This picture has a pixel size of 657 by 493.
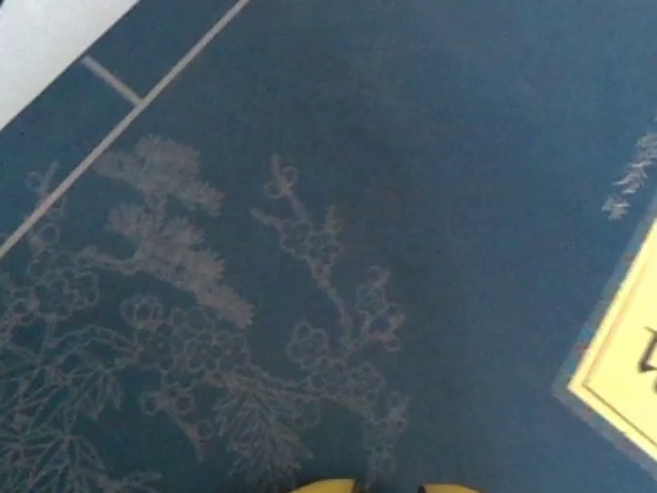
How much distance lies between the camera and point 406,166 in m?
0.101

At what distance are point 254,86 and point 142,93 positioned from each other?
0.58 inches

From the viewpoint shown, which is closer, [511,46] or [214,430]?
[214,430]

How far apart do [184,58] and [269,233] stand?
26mm

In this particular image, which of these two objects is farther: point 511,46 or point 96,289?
point 511,46

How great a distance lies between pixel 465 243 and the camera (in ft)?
0.337

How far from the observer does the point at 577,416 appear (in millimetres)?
103

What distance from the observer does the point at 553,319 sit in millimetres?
105

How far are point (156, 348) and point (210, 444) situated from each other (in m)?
0.013

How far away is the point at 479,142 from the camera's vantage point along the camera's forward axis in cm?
10.6

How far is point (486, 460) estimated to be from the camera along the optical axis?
0.313ft

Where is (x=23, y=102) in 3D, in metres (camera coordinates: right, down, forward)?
(-0.040, -0.019, 0.094)

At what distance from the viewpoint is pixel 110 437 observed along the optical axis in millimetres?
83

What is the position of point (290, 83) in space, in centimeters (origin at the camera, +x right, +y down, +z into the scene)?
(-0.5, -2.3, 9.7)

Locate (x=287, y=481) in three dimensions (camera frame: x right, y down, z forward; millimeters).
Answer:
(-5, 29, 86)

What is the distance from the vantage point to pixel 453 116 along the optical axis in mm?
106

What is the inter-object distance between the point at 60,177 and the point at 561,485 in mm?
81

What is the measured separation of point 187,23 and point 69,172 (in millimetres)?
25

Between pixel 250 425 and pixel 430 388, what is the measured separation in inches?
1.00

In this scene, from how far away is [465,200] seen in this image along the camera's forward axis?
0.104m

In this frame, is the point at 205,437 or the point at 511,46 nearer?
the point at 205,437
